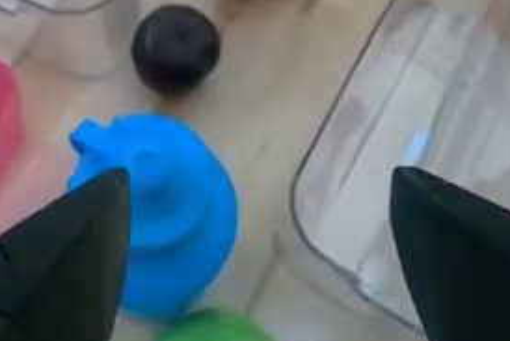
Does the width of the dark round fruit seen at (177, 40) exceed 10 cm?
No
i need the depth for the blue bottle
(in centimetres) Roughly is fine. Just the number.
20
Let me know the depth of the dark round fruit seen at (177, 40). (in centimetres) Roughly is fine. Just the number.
37
